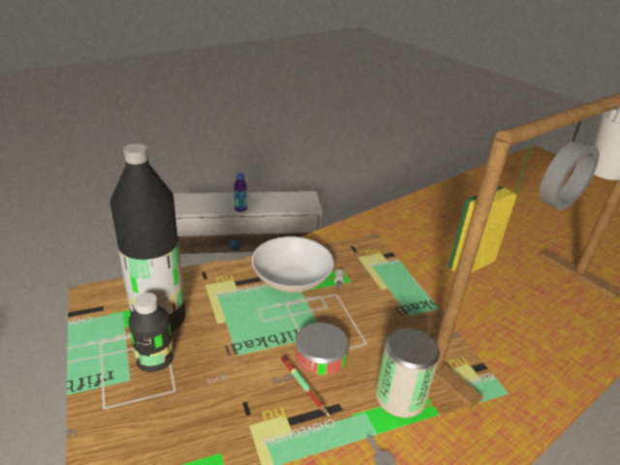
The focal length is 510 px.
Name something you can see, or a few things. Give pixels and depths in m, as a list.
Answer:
- bowl (292, 263): 1.002 m
- bottle (147, 235): 0.723 m
- pen (304, 385): 0.757 m

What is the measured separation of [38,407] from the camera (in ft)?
5.607

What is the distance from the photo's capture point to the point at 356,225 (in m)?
1.140

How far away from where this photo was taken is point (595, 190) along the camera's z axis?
1.350 metres

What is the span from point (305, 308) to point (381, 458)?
0.302m

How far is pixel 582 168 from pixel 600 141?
0.270ft

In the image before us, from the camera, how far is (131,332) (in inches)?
28.98

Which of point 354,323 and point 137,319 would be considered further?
point 354,323

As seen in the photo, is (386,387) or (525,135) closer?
(525,135)

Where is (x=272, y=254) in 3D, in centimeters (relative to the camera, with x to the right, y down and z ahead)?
(-7.2, 4.2, 99.6)

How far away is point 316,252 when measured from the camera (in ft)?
3.270

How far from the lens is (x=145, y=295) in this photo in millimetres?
733

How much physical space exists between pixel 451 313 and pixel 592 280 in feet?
1.477

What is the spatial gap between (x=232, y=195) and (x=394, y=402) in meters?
1.465

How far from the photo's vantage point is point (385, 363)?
0.703 m

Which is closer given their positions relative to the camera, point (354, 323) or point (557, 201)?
point (557, 201)

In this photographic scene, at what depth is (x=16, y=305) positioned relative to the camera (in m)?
2.094

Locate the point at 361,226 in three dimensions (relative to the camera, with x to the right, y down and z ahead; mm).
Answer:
(115, -14, 1138)
